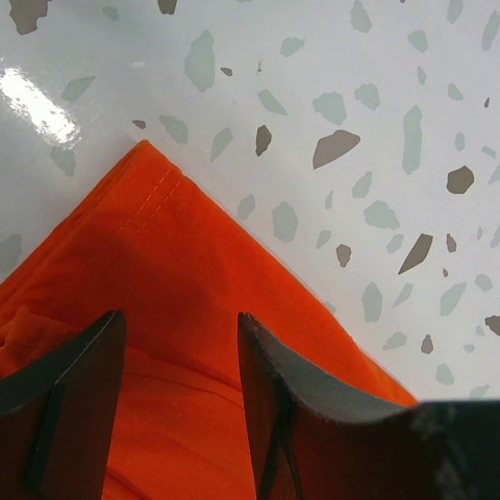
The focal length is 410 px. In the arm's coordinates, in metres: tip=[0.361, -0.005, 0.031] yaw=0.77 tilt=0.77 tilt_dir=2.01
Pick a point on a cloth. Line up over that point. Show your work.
Cloth: at (148, 249)
Going straight down, the gripper lands at: (167, 307)
Error right in the image ≈ -0.008 m
Error up in the image ≈ 0.025 m
Image right, in the arm's axes = (cos(yaw), sin(yaw)) = (cos(0.77), sin(0.77)) = (0.718, 0.696)
Image up, in the arm's axes = (-sin(yaw), cos(yaw)) = (-0.696, 0.718)
Move = error right * image right + error up * image up = -0.008 * (0.718, 0.696) + 0.025 * (-0.696, 0.718) = (-0.023, 0.012) m
New position = tip + move = (0.361, -0.005) + (-0.023, 0.012) = (0.338, 0.007) m
Length of the move = sqrt((-0.023)^2 + 0.012^2) = 0.026 m
Lined up to begin with (within 0.02 m)? 0.026 >= 0.02, so no
